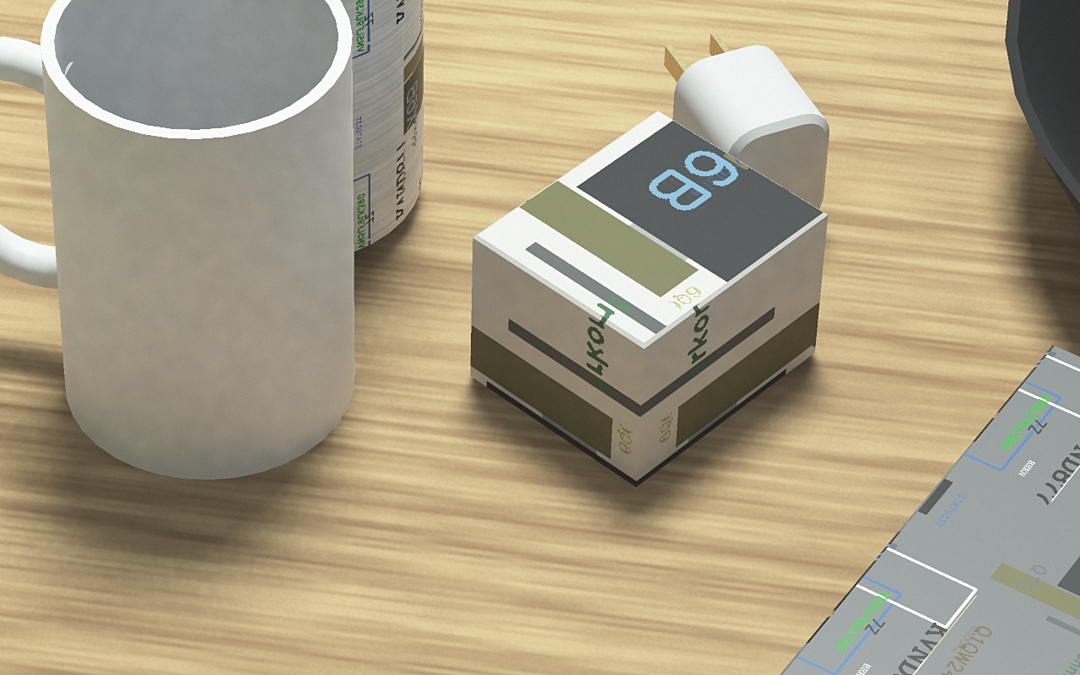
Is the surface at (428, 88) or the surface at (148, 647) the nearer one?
surface at (148, 647)
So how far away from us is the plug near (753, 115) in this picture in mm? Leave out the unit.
1028
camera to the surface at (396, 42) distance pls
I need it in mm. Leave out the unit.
1004
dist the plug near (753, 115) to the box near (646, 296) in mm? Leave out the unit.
80
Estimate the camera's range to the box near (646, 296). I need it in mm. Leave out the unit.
968
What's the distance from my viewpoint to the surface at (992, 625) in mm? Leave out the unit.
878
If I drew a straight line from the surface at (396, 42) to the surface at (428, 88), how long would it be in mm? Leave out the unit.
89
